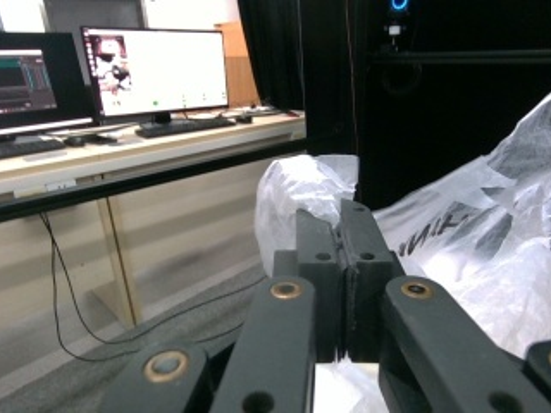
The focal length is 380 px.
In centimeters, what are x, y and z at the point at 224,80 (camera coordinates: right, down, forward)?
(-26.8, -67.5, 201.0)

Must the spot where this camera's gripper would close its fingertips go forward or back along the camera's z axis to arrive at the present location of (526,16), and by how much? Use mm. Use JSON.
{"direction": "forward", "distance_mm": 1039}

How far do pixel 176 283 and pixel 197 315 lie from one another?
314mm

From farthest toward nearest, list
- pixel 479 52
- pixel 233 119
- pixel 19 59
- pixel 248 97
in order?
pixel 248 97 → pixel 233 119 → pixel 19 59 → pixel 479 52

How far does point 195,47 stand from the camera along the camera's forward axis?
1.85m

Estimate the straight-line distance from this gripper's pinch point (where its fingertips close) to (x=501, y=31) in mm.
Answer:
1466

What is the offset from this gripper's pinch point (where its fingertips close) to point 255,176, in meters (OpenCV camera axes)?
(-0.114, -0.162, 1.820)

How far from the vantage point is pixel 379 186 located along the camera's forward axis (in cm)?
182.8

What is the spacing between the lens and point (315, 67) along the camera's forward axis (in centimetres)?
147.3

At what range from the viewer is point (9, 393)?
133.5 cm

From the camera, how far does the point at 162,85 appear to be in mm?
1793

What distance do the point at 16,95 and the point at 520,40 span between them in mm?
1818

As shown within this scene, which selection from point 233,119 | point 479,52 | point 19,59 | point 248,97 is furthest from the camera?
point 248,97

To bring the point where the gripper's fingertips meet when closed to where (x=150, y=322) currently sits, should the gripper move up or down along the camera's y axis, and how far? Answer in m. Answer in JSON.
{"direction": "down", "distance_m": 0.503}

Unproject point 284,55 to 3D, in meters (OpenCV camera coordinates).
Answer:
(0.061, -0.922, 2.284)

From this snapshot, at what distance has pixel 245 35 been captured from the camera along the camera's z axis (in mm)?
2304

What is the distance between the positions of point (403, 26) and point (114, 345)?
1.74 m

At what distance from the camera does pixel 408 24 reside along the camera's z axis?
1.47 metres

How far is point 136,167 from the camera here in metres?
1.47

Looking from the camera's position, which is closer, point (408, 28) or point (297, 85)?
point (408, 28)

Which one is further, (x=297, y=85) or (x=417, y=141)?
(x=297, y=85)

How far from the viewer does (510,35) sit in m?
1.20

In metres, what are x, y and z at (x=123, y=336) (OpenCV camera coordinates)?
(-0.629, 0.539, 1.576)

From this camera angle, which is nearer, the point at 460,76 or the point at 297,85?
the point at 460,76

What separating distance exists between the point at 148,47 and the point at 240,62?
34.09 inches

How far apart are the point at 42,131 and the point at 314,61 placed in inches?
45.19

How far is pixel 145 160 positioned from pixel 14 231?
477 mm
